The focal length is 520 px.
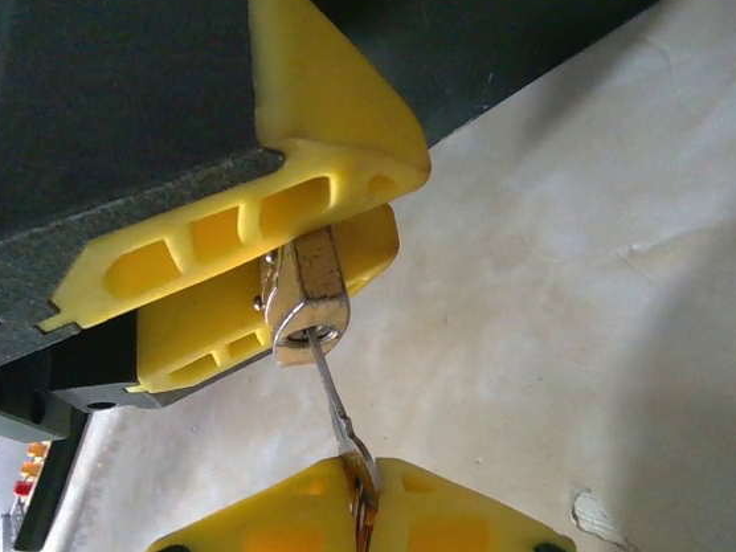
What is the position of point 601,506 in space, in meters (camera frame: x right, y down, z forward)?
(0.037, 0.037, 0.082)

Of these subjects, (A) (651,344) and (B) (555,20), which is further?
(B) (555,20)

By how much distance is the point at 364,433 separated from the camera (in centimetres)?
13.3

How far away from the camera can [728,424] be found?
0.073m

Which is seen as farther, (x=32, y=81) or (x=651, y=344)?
(x=651, y=344)

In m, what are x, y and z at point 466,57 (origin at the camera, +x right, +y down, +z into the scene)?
(0.023, -0.052, 0.126)

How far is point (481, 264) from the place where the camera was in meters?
0.122

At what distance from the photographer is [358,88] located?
0.266 ft

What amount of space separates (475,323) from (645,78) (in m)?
0.060

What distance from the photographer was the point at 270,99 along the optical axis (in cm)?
6.5

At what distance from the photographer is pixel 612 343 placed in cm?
9.1

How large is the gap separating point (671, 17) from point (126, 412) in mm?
327

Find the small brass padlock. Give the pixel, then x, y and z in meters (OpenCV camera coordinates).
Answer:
(314, 281), at (-0.008, 0.001, 0.081)

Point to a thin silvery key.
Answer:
[336, 413]

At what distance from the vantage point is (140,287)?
7.2cm

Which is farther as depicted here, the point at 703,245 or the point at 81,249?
the point at 703,245

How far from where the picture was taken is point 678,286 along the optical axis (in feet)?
0.280

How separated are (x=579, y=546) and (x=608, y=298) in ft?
0.138
